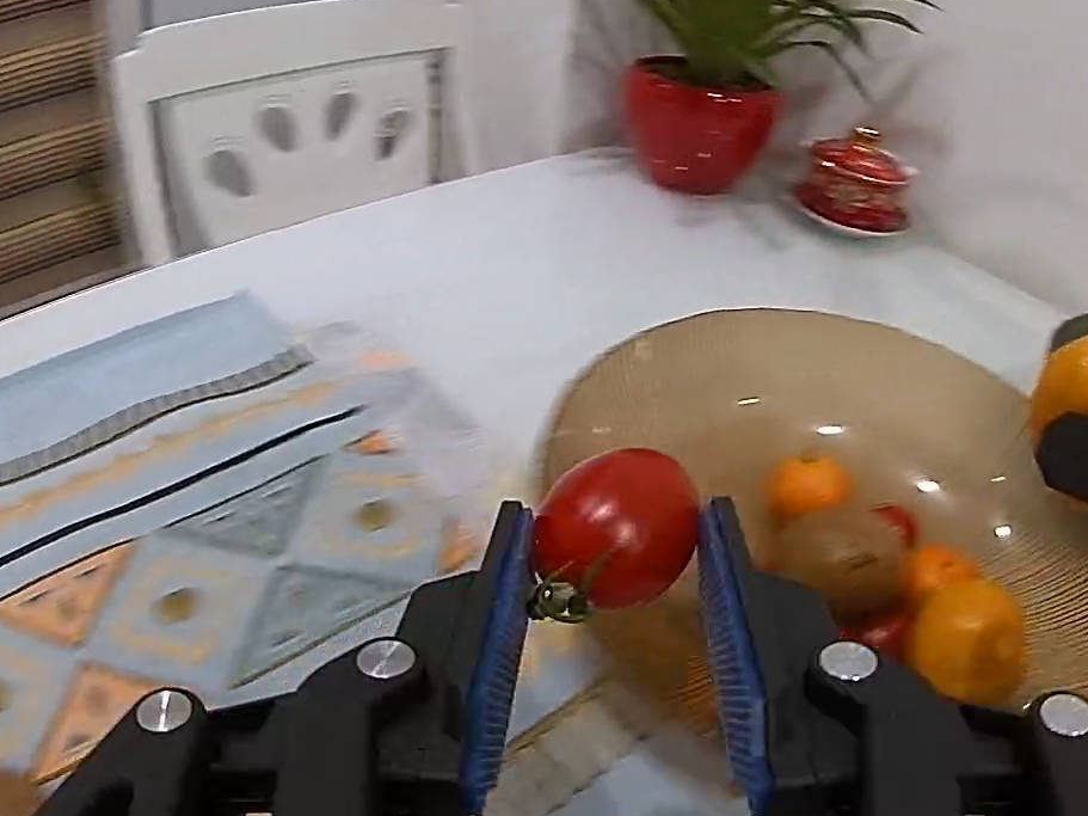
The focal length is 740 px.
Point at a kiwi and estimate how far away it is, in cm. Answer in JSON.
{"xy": [841, 556], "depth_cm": 27.7}
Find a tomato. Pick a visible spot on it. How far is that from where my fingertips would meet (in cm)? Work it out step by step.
Where the fingertips would meet: at (610, 534), depth ≈ 13.1 cm
Tomato: at (619, 540), depth ≈ 10.5 cm
Forward = object depth − fingertip depth = 10.5 − 13.1 = -2.6 cm
Right of the fingertips ≈ 0.1 cm
Down from the fingertips ≈ -0.6 cm
Distance = √(forward² + right² + down²) = √((-2.6)² + 0.1² + (-0.6)²) = 2.7 cm
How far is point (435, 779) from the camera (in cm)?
6.4
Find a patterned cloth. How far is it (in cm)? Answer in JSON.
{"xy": [12, 435], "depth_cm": 31.7}
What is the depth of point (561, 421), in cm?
30.2
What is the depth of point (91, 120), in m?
1.306
